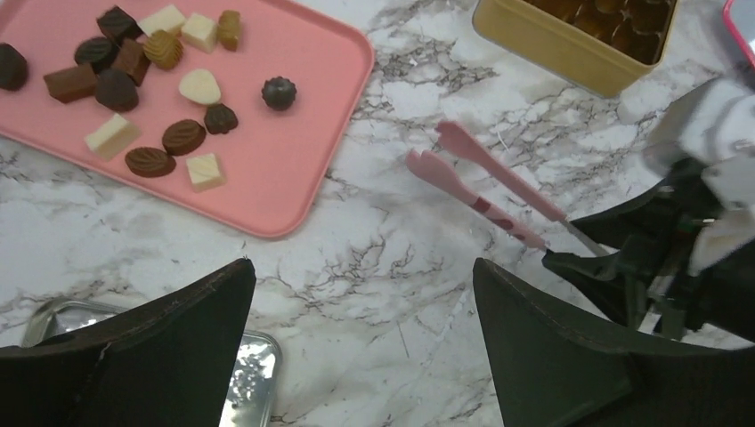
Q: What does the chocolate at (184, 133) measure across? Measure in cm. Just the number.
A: 3.5
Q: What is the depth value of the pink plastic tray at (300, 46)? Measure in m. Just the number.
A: 0.369
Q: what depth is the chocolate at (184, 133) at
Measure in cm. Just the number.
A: 32.1
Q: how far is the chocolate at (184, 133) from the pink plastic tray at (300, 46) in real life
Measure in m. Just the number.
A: 0.137
